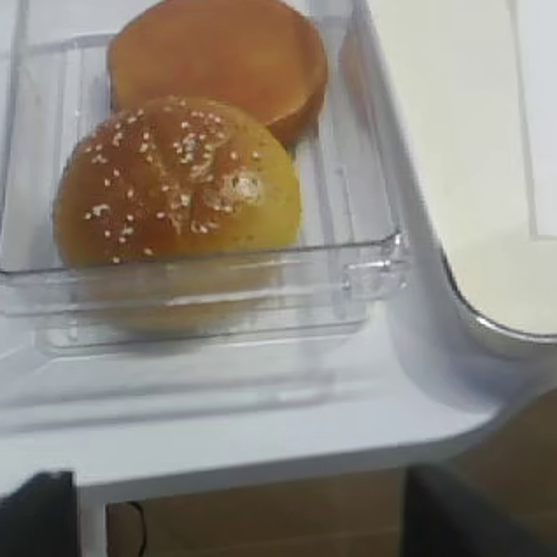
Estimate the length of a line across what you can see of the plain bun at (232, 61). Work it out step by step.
Real span ≈ 9.2 cm
Endpoints: (117, 35), (324, 82)
Span in the image = √((324 − 117)² + (82 − 35)²) = 212 px
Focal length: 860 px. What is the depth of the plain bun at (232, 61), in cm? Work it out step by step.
Distance from the camera = focal length × real span / span in the image = 860 × 9.2 / 212 = 37.3 cm
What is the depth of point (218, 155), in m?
0.30
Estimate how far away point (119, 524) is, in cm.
114.2
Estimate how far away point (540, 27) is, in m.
0.39
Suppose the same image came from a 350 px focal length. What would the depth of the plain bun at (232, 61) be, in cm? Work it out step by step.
Distance from the camera = focal length × real span / span in the image = 350 × 9.2 / 212 = 15.2 cm
